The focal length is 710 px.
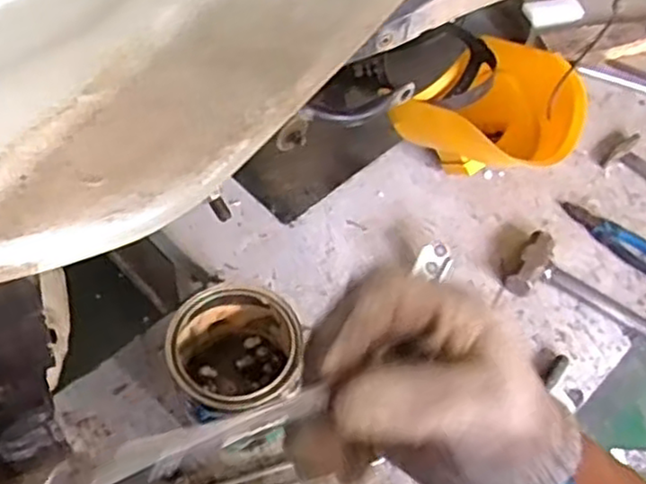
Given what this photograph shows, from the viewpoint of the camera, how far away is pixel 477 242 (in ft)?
3.703

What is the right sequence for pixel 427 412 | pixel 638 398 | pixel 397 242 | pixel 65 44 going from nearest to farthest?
pixel 65 44, pixel 427 412, pixel 397 242, pixel 638 398

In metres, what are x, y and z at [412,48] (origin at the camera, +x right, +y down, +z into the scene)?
(0.261, -0.561, 2.050)

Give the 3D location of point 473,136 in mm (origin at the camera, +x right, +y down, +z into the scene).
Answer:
(225, -158, 1059)

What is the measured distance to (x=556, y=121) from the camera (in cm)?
113.2

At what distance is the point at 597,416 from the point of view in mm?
1472

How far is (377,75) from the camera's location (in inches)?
81.34

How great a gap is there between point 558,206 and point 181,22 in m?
1.128

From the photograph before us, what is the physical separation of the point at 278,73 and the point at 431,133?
101.5 centimetres

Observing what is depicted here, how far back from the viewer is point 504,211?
1.175 m

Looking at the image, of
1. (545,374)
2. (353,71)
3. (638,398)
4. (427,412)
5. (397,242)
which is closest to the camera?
(427,412)

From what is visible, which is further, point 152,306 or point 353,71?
point 353,71

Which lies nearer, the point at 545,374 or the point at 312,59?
the point at 312,59

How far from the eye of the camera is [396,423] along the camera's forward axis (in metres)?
0.266

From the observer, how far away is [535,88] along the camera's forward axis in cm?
116.3

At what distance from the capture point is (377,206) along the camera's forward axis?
1.173m

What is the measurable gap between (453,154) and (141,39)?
3.409 ft

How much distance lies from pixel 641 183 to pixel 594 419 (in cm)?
53.3

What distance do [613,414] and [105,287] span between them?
114.8 cm

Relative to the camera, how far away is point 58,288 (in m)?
0.625

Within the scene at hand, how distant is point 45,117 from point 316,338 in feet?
0.556

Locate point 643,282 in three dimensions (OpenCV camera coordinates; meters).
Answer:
(0.506, 0.063, 1.119)

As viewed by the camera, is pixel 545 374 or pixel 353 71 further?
pixel 353 71
